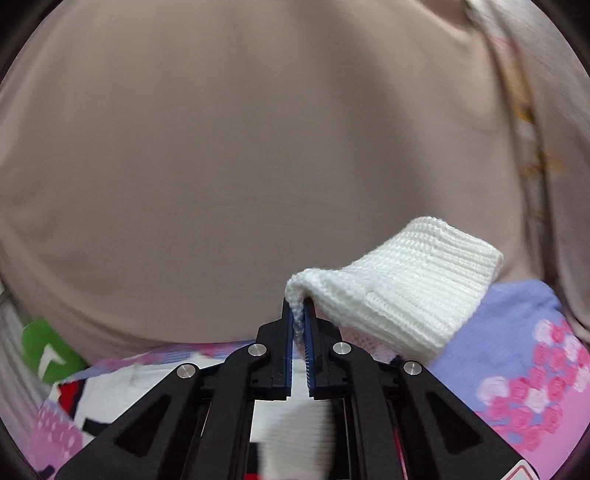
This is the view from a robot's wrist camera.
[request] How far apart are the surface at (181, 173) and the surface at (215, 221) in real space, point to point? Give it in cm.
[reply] 5.7cm
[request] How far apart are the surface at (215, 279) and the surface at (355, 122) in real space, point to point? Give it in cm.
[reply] 21.4cm
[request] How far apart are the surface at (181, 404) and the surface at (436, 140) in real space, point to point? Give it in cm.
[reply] 27.3cm
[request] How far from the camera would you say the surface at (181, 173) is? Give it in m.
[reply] 0.185m
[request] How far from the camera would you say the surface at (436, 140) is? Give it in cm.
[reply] 18.3cm
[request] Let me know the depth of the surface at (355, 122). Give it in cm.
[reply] 17.7cm
